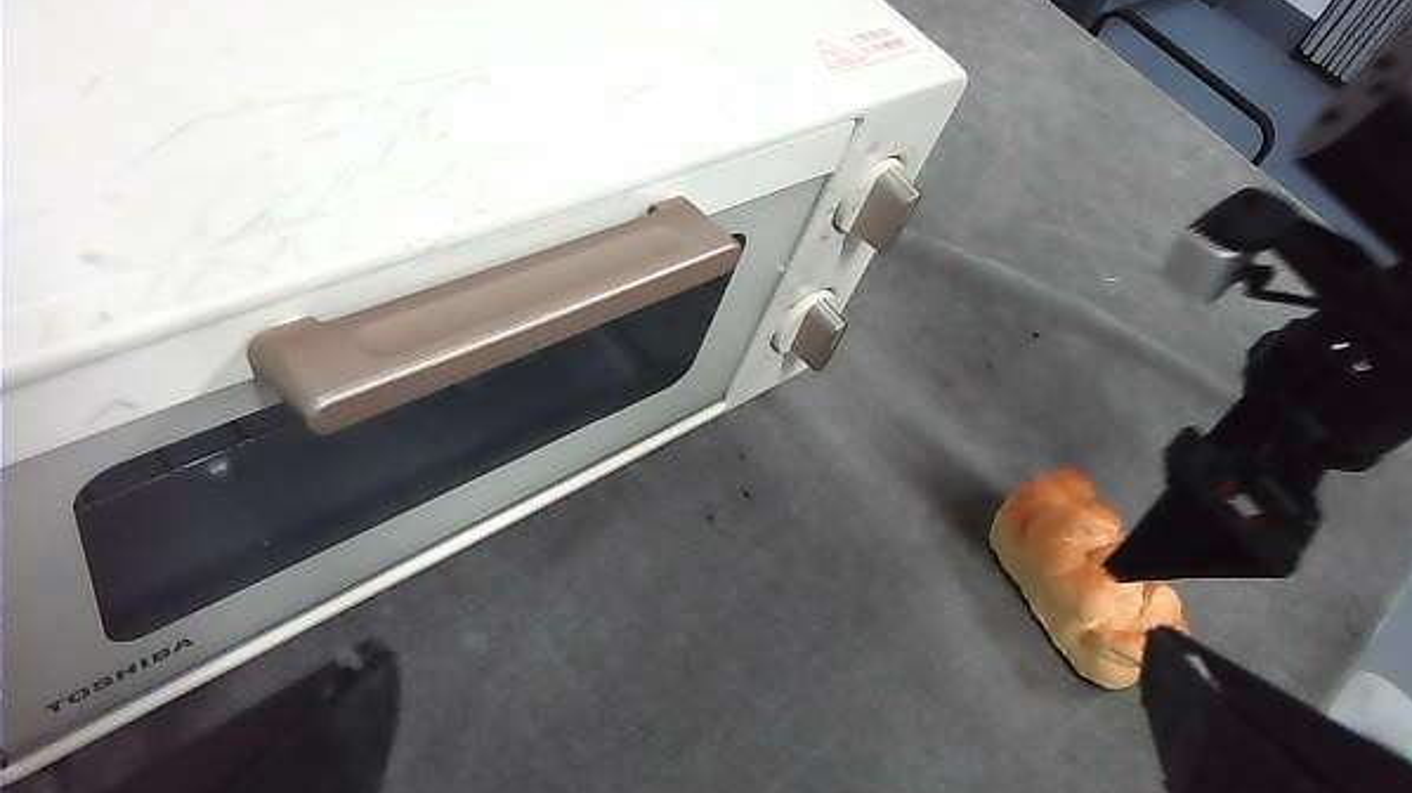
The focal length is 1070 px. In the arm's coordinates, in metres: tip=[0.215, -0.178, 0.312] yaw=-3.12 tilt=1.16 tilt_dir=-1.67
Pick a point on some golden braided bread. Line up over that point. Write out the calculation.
Golden braided bread: at (1080, 577)
Spot straight below the gripper: below the image
Gap right in the image ≈ 0.216 m
Gap up in the image ≈ 0.227 m
Image right, in the arm's axes = (cos(yaw), sin(yaw)) = (cos(-3.12), sin(-3.12)) = (-1.000, -0.022)
Image up, in the arm's axes = (-sin(yaw), cos(yaw)) = (0.022, -1.000)
Move = gap right × image right + gap up × image up = 0.216 × (-1.000, -0.022) + 0.227 × (0.022, -1.000) = (-0.211, -0.232) m
Goal = tip + move = (0.215, -0.178) + (-0.211, -0.232) = (0.004, -0.410) m
Distance to move = √((-0.211)² + (-0.232)²) = 0.314 m
Lined up before moving (within 0.02 m)? 0.314 ≥ 0.02, so no
